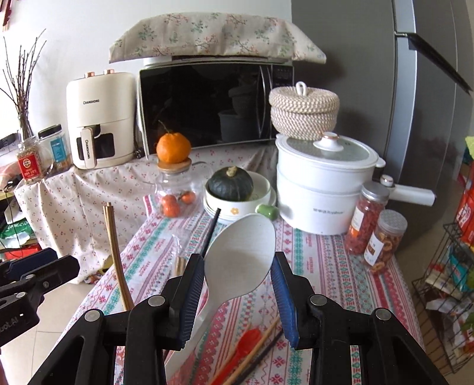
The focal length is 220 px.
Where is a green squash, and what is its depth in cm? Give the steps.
Location: (231, 183)
Endpoints: (206, 183), (253, 183)
Size in the image = 253 - 206 = 47 px
True size ≈ 10.7 cm
Depth = focal length * true size / size in the image = 220 * 10.7 / 47 = 50.1 cm
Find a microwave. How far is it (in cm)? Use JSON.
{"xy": [213, 100], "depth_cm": 56.8}
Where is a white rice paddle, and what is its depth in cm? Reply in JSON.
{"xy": [239, 257], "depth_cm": 12.1}
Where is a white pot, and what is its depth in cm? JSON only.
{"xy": [334, 163], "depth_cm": 36.3}
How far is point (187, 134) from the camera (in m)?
0.59
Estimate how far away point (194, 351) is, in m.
0.25
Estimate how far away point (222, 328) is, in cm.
29.0
